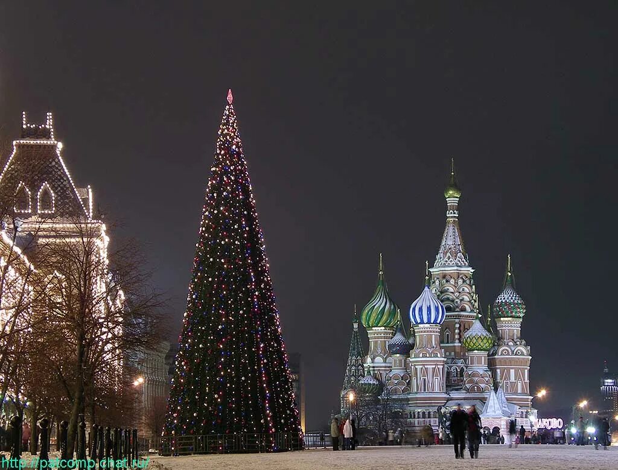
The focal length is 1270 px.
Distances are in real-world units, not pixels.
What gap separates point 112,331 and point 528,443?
41303 mm

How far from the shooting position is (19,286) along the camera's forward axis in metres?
38.6

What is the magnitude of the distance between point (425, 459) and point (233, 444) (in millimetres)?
11230

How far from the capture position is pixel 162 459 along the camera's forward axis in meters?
38.9

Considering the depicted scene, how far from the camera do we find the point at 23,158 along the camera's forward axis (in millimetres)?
30672

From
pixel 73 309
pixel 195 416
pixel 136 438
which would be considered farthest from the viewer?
pixel 195 416

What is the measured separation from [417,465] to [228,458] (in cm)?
941

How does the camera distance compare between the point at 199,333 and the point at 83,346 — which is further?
the point at 199,333

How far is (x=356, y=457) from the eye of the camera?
1444 inches

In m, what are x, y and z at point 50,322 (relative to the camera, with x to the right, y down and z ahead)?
(-7.13, 2.41, 34.91)

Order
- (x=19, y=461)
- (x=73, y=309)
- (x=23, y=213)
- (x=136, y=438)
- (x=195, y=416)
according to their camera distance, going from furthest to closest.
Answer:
1. (x=23, y=213)
2. (x=195, y=416)
3. (x=73, y=309)
4. (x=136, y=438)
5. (x=19, y=461)

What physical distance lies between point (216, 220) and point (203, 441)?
7782mm

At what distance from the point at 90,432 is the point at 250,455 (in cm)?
1135

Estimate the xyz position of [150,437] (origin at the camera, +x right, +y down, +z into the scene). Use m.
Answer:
(-9.76, 12.49, 77.94)

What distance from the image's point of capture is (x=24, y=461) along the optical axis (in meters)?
28.6

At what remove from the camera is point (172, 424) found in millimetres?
43656

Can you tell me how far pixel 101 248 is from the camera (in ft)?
155

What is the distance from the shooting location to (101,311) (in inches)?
1545

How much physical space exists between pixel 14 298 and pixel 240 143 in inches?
660

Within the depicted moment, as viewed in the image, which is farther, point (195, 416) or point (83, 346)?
point (195, 416)

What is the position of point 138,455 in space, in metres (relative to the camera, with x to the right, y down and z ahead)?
(-4.43, 5.74, 32.91)

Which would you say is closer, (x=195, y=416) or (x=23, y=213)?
(x=195, y=416)

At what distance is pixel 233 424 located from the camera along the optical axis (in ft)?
142
